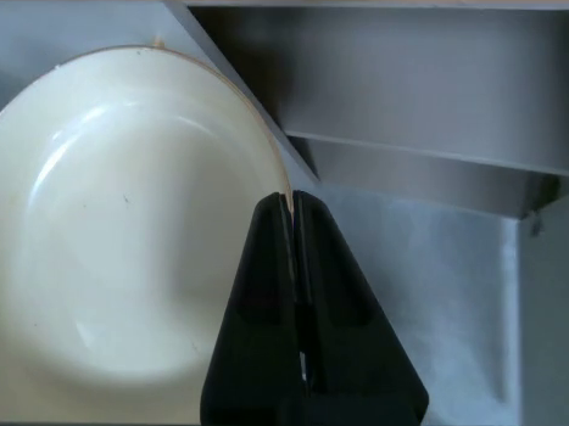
How far apart are pixel column 201, row 230 and pixel column 407, row 23 in real space, point to point?

~52.8 cm

Let me know how far beyond pixel column 267, row 213 pixel column 201, row 230 sits along the viewing direction.

Approximately 4.5 cm.

Estimate the distance from the camera to pixel column 407, row 23.

It's about 56.3 cm away.

Give me the range from the camera to pixel column 468, row 151.

Around 51.1 cm.

I want to know how far pixel column 50, row 341 is from pixel column 267, row 213.

Around 11.8 cm.

Do you think pixel column 262, row 56 or pixel column 213, row 239 is closer to the camera?

Pixel column 213, row 239, by the look of it.

Report the depth value at pixel column 50, row 341.

Looks like 16.1 cm.

